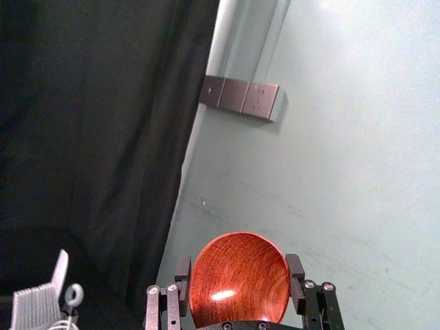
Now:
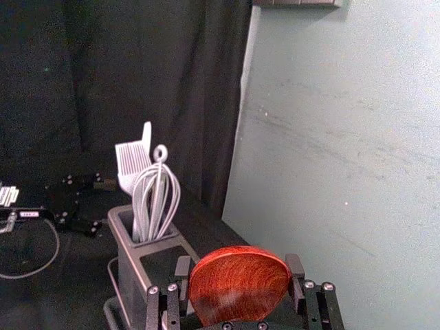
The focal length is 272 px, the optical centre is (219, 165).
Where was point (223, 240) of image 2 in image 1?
out of view
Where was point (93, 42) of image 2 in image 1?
[27, 115]
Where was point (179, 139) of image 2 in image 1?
[110, 220]
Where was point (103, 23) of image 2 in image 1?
[43, 98]
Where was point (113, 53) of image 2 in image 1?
[48, 129]
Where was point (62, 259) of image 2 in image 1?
out of view
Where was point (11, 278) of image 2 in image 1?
out of view
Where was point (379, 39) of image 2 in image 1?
[306, 155]
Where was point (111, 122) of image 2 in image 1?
[31, 198]
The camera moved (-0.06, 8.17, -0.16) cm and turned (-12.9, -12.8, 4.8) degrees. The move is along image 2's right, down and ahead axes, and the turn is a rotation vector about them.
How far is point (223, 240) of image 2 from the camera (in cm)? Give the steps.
Match in image 1: out of view, so can't triangulate
Estimated depth ≈ 55.7 cm
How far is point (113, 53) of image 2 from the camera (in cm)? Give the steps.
Match in image 1: (48, 129)
Lens distortion: small
Without the rotation = (48, 129) rotated by (12.9, 12.8, -4.8) degrees = (113, 83)
Parallax in y = 83 - 53 = 30 px
Pixels from centre = 83 - 165 = -82 px
Depth = (focal length · move down - pixels from centre · move ahead) / parallax = (272 · 8.17 - (-82) · (-0.16)) / 30 = (2222.24 - 13.12) / 30 = 2209.12 / 30 = 73.6 cm
